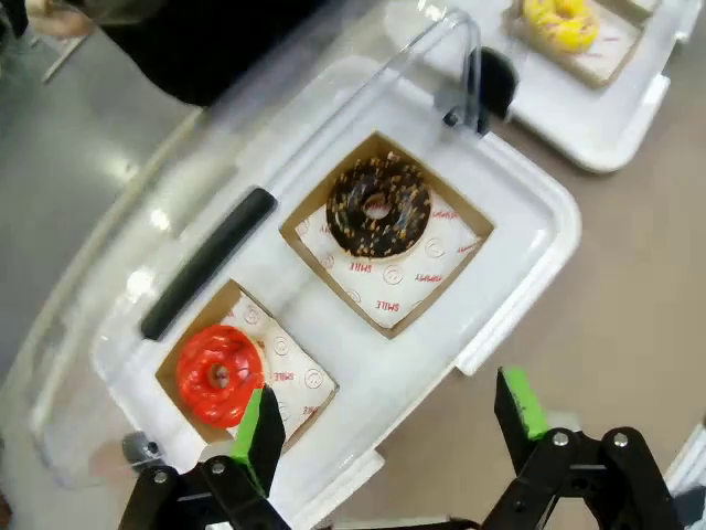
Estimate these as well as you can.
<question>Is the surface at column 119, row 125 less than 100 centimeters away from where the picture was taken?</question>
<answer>No.</answer>
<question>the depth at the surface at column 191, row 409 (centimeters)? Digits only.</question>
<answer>33.5</answer>
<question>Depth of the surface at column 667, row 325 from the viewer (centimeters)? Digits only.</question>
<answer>29.8</answer>
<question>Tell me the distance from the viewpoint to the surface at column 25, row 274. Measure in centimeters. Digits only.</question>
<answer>162.3</answer>
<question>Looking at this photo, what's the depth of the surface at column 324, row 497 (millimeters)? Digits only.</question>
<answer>310</answer>
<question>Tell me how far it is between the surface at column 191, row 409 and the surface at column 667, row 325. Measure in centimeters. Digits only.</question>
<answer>46.2</answer>
